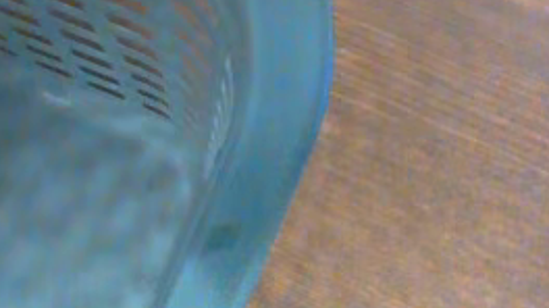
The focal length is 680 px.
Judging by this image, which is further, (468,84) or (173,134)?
(468,84)

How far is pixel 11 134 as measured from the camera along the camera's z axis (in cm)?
40.3

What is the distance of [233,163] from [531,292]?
0.33m

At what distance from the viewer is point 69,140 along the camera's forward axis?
0.40 metres

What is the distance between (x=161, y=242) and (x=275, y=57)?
0.880ft

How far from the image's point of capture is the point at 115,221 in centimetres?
39.5

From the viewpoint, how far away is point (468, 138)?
437 mm

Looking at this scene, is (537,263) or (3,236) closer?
(3,236)

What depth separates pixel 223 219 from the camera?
5.44 inches

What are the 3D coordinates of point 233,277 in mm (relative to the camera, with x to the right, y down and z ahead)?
(-9, 24, 136)

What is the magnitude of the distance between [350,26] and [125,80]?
0.555ft

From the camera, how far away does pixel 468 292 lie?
1.381 ft

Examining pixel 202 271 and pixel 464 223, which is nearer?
pixel 202 271

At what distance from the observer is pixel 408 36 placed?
449mm

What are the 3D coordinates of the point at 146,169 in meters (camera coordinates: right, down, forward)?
(-0.077, 0.009, 0.400)

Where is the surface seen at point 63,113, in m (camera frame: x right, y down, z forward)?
(-0.131, -0.025, 0.405)

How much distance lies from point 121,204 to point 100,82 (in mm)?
74

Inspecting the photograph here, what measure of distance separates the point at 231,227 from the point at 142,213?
0.878 feet

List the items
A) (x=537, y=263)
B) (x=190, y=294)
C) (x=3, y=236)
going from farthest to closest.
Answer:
(x=537, y=263)
(x=3, y=236)
(x=190, y=294)

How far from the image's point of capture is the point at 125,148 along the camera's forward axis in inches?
15.79

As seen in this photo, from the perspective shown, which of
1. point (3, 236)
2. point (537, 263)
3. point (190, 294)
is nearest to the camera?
point (190, 294)

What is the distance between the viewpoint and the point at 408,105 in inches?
17.34

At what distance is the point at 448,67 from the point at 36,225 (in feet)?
0.91
